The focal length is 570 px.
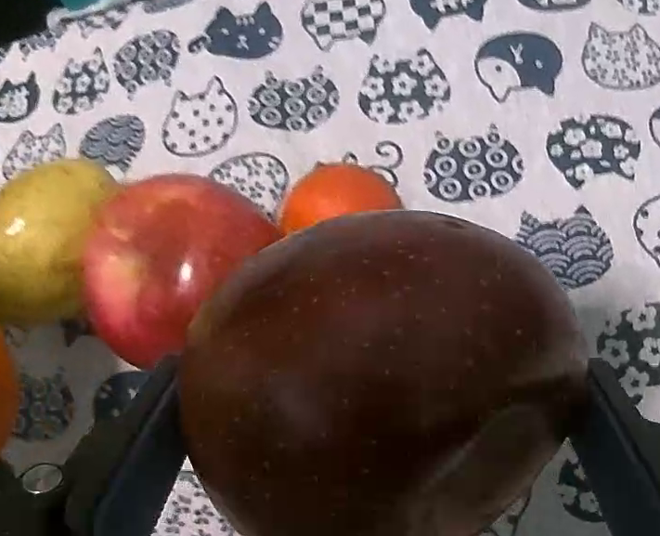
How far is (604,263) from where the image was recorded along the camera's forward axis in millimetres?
201

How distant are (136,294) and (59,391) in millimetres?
89

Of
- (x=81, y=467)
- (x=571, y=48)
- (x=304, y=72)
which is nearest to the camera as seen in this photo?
(x=81, y=467)

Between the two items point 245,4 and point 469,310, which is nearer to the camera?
point 469,310

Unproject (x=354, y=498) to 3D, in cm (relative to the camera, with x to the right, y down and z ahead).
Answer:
(0.3, 3.7, 8.6)

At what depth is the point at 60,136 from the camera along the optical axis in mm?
284

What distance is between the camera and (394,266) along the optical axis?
92 mm

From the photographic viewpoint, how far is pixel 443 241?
9.6 cm

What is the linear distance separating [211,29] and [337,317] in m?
0.228

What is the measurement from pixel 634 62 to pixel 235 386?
0.232m

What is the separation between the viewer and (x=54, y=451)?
0.217m

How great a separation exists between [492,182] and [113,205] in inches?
5.80

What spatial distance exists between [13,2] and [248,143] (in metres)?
0.583

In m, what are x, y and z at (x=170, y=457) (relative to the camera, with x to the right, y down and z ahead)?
(-0.030, 0.036, 0.101)

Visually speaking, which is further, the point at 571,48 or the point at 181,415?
the point at 571,48

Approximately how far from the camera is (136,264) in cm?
18.0

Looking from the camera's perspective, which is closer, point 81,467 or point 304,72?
point 81,467

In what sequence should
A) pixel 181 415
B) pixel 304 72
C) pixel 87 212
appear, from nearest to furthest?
pixel 181 415 → pixel 87 212 → pixel 304 72

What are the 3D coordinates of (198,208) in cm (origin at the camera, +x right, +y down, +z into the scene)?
(-4.2, -1.8, 17.8)

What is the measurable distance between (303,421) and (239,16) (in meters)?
0.243

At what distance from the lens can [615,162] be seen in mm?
214

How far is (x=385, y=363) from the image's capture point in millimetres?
84

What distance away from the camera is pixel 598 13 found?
0.755 feet
